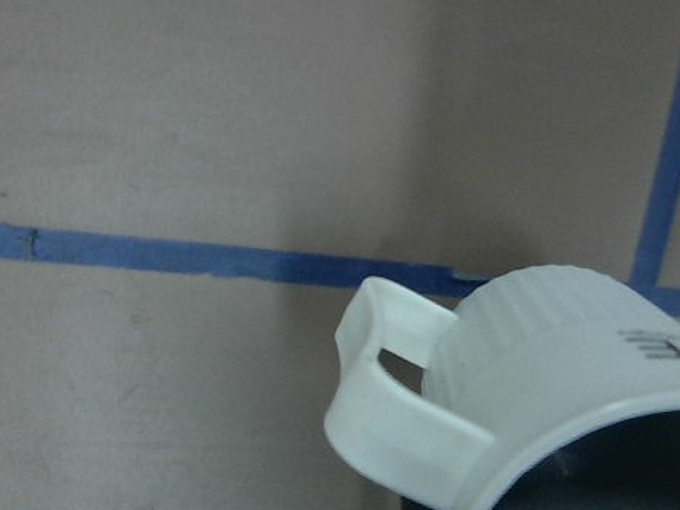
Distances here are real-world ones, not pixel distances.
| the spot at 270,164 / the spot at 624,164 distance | 10.6 cm. |
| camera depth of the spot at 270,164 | 20.4 cm. |
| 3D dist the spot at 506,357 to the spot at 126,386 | 11.8 cm. |
